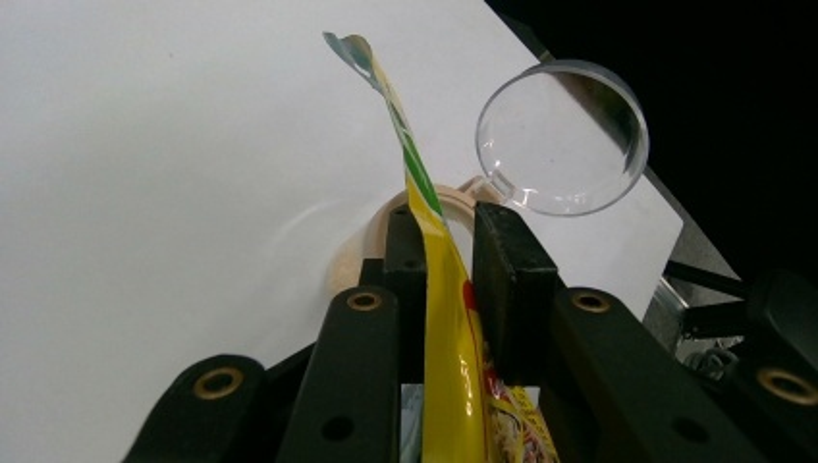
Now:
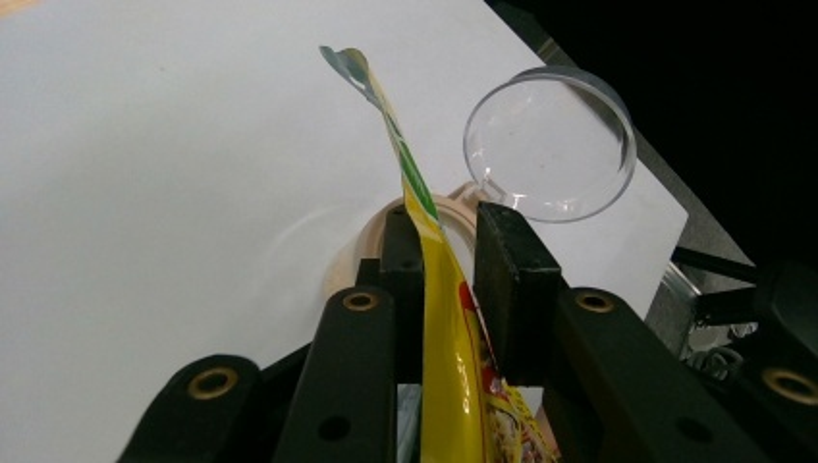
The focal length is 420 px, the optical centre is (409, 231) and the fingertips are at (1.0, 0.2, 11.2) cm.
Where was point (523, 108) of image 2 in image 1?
[535, 102]
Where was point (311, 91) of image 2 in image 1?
[316, 85]
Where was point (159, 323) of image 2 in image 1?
[159, 315]
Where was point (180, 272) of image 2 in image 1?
[181, 264]
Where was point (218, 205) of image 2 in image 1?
[221, 196]
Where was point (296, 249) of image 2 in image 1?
[299, 242]
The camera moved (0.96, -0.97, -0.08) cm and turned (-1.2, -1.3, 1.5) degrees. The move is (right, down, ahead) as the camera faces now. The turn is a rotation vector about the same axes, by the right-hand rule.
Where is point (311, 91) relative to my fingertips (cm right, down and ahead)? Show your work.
Same point in image 1: (316, 85)
Lens distortion: small
With the camera's turn undone = (316, 85) rotated by (1.2, 1.3, -1.5) degrees = (321, 78)
Shift in y = 78 - 91 = -13 px
Pixels from centre = 78 - 231 = -153 px
Depth = (focal length * move down - pixels from centre * move ahead) / shift = (420 * (-0.97) - (-153) * (-0.08)) / (-13) = (-407.4 - 12.24) / (-13) = -419.64 / (-13) = 32.3 cm
Right of the camera = (x - centre x) * depth / focal length = (311 - 409) * 32.3 / 420 = -7.5 cm
Down from the camera = (y - centre y) * depth / focal length = (91 - 231) * 32.3 / 420 = -10.8 cm
Offset = (right, down, depth) - fingertips = (-7.5, -10.8, 32.3) - (1.0, 0.2, 11.2) = (-8.5, -11.0, 21.1) cm
Between the fingers? no
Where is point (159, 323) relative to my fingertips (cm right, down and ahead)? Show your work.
Same point in image 1: (159, 315)
Lens distortion: small
With the camera's turn undone = (159, 315) rotated by (1.2, 1.3, -1.5) degrees = (175, 311)
Shift in x = 175 - 159 = 16 px
Pixels from centre = 175 - 409 = -234 px
Depth = (focal length * move right - pixels from centre * move ahead) / shift = (420 * 0.96 - (-234) * (-0.08)) / 16 = (403.2 - 18.72) / 16 = 384.48 / 16 = 24.0 cm
Right of the camera = (x - centre x) * depth / focal length = (159 - 409) * 24.0 / 420 = -14.3 cm
Down from the camera = (y - centre y) * depth / focal length = (323 - 231) * 24.0 / 420 = 5.3 cm
Offset = (right, down, depth) - fingertips = (-14.3, 5.3, 24.0) - (1.0, 0.2, 11.2) = (-15.3, 5.1, 12.8) cm
Between the fingers? no
